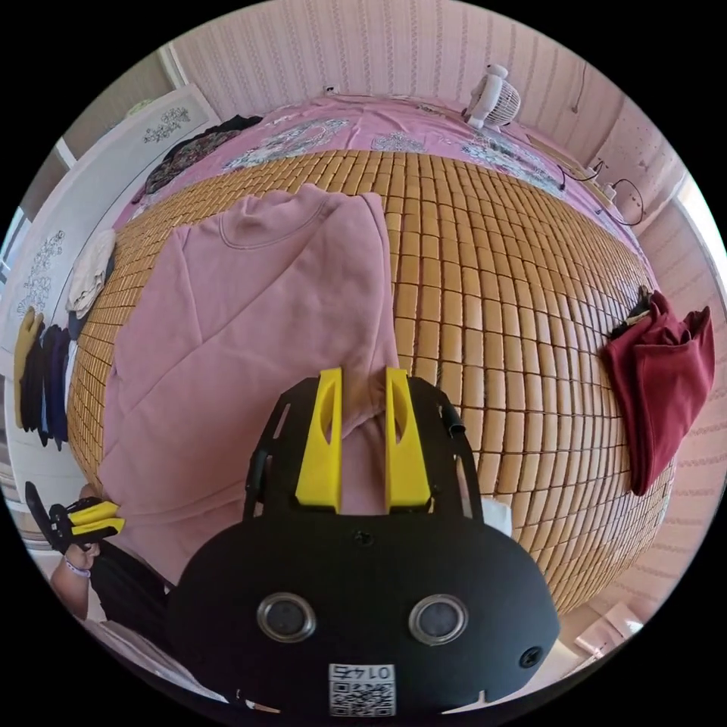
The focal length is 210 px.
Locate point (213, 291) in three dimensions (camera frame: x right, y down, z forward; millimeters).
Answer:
(-192, -101, 218)

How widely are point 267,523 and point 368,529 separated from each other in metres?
0.027

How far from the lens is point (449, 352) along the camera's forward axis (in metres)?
0.186

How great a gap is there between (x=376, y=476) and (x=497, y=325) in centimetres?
18.5

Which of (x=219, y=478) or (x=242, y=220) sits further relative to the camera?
(x=242, y=220)

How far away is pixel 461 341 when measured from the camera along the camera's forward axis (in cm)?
18.8

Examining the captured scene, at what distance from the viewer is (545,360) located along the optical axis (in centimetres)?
17.9

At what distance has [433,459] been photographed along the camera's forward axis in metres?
0.070

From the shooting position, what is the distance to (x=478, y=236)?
21.7 centimetres

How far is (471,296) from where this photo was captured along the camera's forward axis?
198mm

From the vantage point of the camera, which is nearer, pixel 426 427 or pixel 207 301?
pixel 426 427

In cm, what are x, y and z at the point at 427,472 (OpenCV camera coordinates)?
(2.1, 3.4, 6.5)

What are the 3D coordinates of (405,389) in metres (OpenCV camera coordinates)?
(0.019, 0.009, 0.100)

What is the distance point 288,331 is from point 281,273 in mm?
75

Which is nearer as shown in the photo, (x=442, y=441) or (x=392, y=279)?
(x=442, y=441)

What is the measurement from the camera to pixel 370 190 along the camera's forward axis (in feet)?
0.801

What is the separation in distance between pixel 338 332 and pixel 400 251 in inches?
4.85

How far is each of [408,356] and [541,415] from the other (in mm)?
151

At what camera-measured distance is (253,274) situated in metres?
0.216

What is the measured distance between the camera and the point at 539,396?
6.73 inches

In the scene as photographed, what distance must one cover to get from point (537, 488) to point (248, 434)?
0.287 meters

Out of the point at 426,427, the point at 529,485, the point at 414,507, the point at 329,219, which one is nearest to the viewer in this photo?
the point at 414,507

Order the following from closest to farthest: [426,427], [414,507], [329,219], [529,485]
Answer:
[414,507]
[426,427]
[529,485]
[329,219]
